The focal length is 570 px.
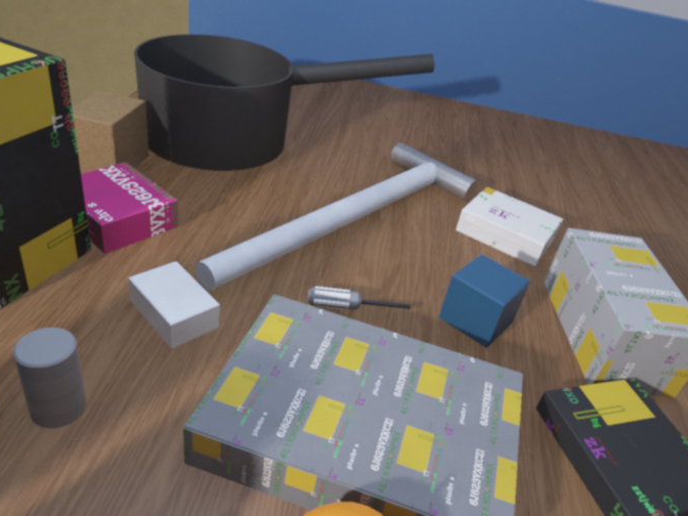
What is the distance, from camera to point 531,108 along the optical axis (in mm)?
924

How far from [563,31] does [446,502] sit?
0.775 m

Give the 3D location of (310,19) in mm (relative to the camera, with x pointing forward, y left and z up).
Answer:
(898, 52, 374)

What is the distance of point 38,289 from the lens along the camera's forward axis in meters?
0.442

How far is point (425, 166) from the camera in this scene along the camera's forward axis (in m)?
0.657

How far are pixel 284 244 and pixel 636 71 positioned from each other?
0.683 m

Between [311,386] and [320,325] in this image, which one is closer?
[311,386]

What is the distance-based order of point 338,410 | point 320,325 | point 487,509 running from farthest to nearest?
point 320,325
point 338,410
point 487,509

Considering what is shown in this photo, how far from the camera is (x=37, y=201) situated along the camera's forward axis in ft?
1.361

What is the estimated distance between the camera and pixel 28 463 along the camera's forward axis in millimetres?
329

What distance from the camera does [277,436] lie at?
0.325m

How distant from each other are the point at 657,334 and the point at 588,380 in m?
0.066

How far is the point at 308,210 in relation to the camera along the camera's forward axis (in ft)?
1.937

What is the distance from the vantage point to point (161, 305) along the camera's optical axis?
0.411 metres

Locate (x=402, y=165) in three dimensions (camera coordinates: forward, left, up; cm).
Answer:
(68.9, -7.2, 11.2)

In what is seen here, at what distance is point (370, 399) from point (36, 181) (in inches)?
10.90
